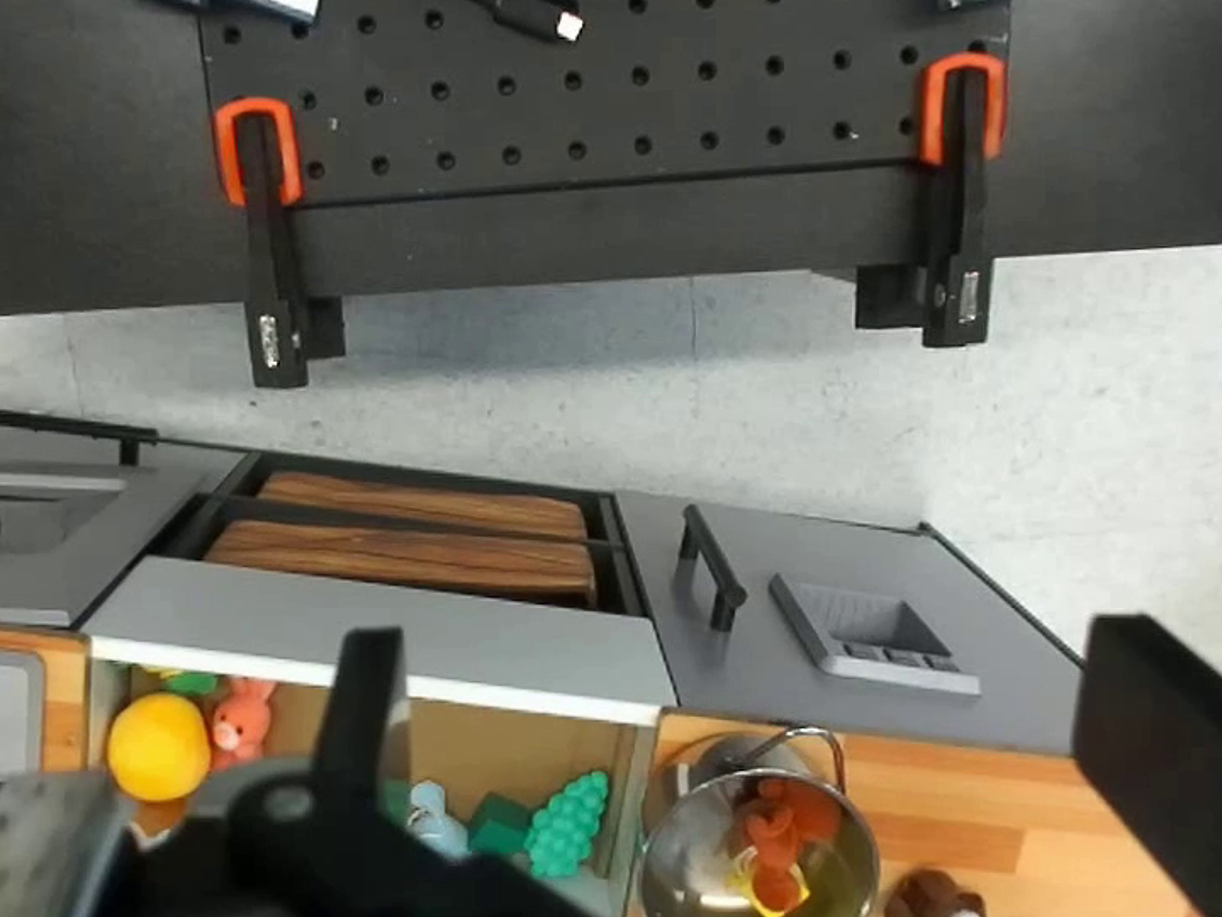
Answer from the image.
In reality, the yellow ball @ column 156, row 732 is 6 cm wide.
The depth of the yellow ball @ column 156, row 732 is 72 cm.
